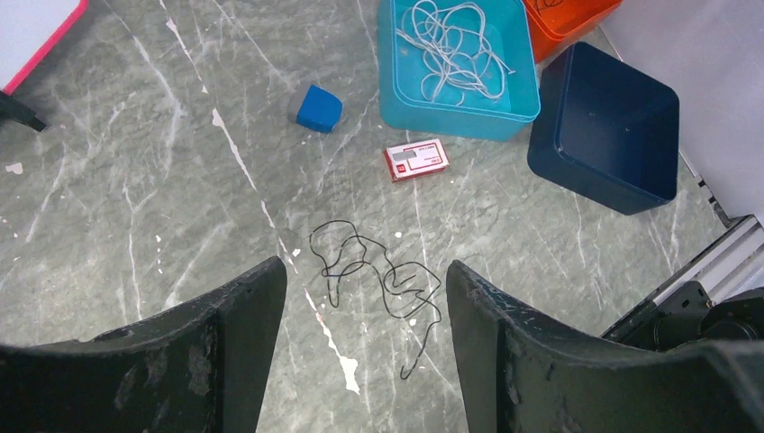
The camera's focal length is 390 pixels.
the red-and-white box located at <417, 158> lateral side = right
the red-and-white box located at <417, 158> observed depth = 446 mm
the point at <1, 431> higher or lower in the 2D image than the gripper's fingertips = lower
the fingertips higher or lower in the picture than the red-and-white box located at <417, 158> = lower
